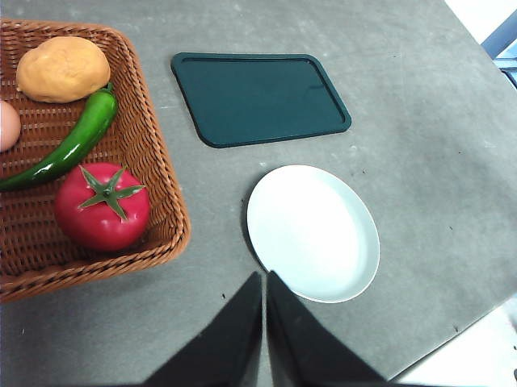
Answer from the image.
### Moving the orange-yellow round fruit @ 63,69 the least distance sideways to touch a side border, which border, right or left, would it touch?
left

### Which way should the gripper drift, right or left, to steer clear of the long green pepper @ 73,145?
right

### If I flick the orange-yellow round fruit @ 63,69 sideways toward whichever left-or-right border of the image is closest, does it go left or right?
left

### If the gripper must move away from the long green pepper @ 73,145, should it shift right or left in this view?
right

